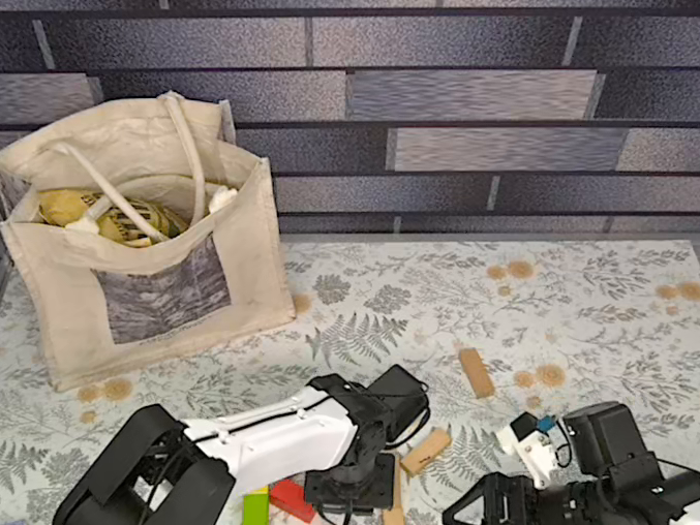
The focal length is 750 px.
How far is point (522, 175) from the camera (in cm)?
118.4
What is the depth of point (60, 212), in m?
0.92
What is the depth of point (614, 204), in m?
1.24
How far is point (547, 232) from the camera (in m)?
1.27
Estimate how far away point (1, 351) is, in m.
1.10
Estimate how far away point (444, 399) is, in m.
1.04
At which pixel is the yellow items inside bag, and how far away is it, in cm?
(60, 208), 92.3 cm
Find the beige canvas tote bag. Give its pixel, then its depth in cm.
(139, 230), 91.5 cm
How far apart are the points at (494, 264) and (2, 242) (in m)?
0.73
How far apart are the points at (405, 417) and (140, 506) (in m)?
0.33
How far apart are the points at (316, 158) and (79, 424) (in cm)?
52.4
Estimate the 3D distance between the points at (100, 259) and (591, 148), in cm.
74.6
